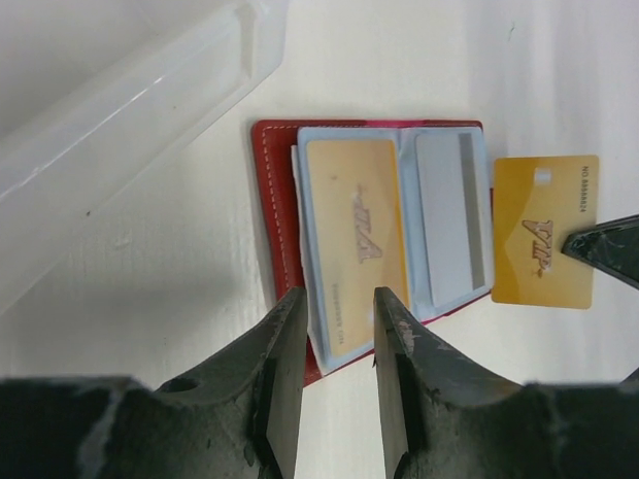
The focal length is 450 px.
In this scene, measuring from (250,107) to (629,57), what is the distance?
20.01 inches

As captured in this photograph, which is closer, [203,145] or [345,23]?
[203,145]

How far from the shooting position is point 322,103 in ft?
0.608

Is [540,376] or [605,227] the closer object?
[605,227]

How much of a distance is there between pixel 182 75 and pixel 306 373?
12.0 centimetres

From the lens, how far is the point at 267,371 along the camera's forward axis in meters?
0.080

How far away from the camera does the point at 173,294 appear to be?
14.5 cm

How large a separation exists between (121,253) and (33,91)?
1.91 inches

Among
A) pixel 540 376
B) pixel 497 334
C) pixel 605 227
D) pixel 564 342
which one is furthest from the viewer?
pixel 564 342

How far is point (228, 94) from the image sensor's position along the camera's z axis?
11.8 centimetres

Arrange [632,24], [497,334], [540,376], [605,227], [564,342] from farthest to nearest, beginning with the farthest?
1. [632,24]
2. [564,342]
3. [540,376]
4. [497,334]
5. [605,227]

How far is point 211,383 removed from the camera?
7.3 cm

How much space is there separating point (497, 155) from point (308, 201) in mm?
169

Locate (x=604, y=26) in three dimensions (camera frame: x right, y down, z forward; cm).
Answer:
(28.1, -21.0, 41.9)

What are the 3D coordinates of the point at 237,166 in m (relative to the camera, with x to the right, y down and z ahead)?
(-0.029, -0.026, 0.160)

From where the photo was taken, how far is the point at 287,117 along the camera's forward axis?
174 mm

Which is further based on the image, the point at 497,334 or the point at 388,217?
the point at 497,334

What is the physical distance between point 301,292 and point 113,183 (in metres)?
0.061

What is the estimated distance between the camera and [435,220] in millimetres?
219

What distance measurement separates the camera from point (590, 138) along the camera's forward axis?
1.282 feet

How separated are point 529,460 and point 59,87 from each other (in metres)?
0.139

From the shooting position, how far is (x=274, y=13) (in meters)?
0.169

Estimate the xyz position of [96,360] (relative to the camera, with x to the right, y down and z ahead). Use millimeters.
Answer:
(-64, 35, 131)
